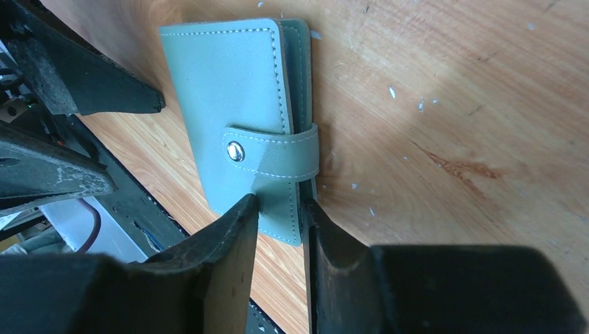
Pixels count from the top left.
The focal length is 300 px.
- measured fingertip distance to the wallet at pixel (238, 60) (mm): 69
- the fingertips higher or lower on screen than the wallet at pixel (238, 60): lower
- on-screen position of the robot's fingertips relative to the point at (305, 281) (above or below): above
